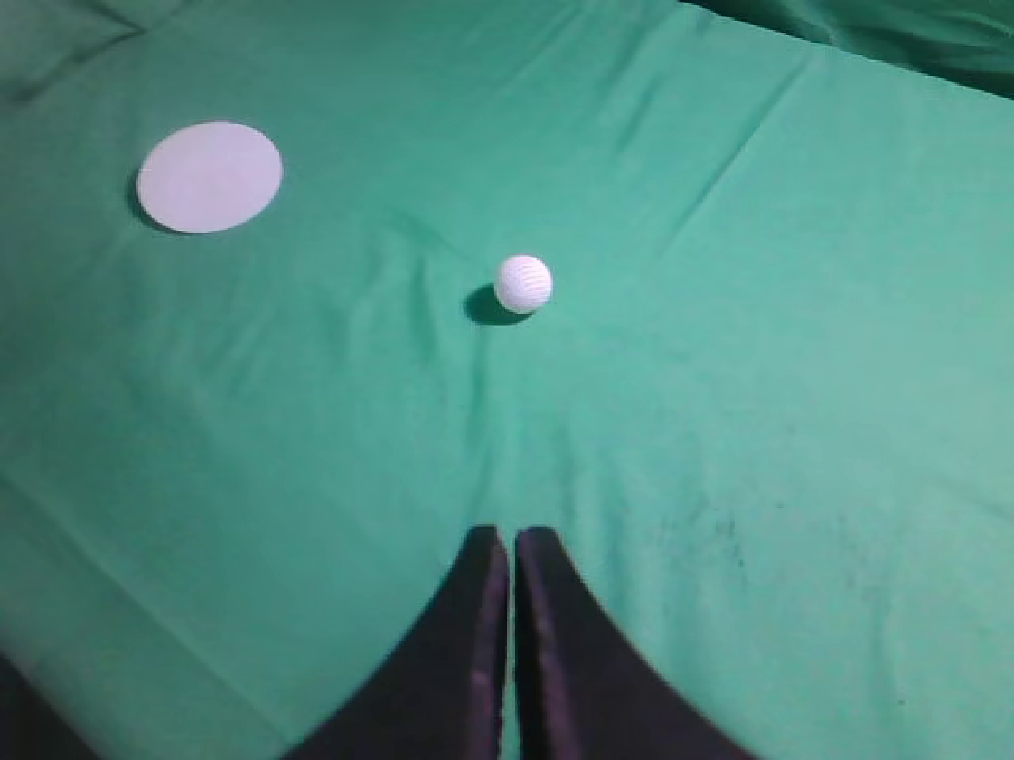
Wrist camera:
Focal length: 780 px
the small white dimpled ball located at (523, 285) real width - 3.9cm
